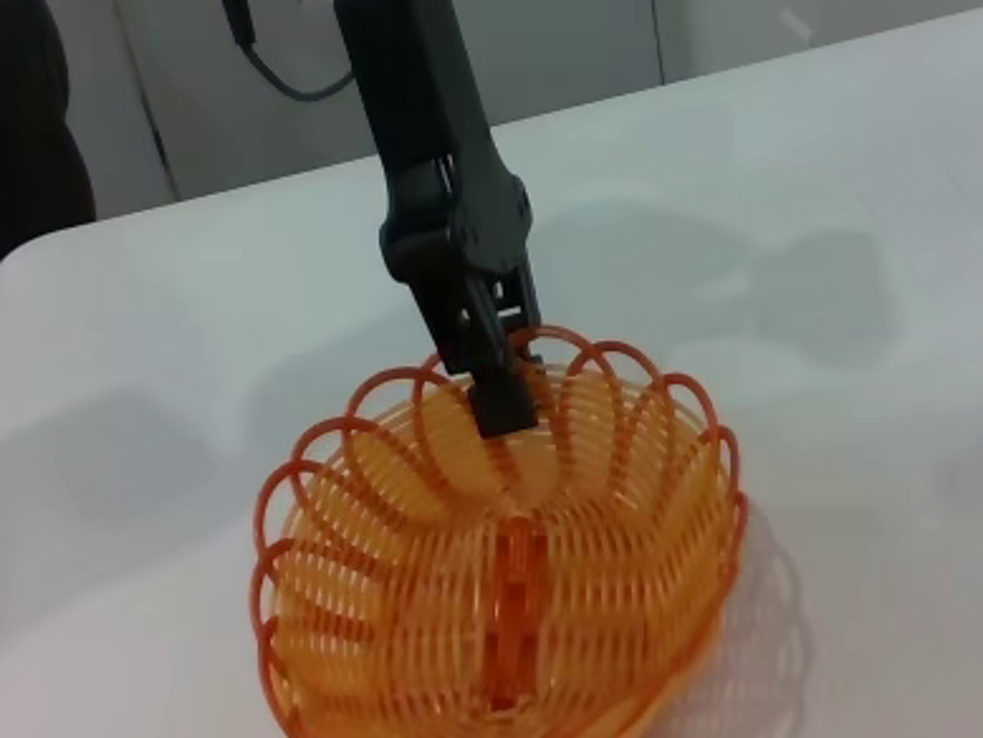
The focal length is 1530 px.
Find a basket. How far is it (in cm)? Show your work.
Position in the image: (483, 612)
Edges: (260, 646), (746, 509)
Apparent size = sqrt((746 - 260)^2 + (646 - 509)^2) = 505 px
True size ≈ 14.9 cm
Depth = focal length * true size / apparent size = 1530 * 14.9 / 505 = 45.1 cm
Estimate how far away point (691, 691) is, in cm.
44.3
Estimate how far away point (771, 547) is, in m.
0.49
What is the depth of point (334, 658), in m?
0.43
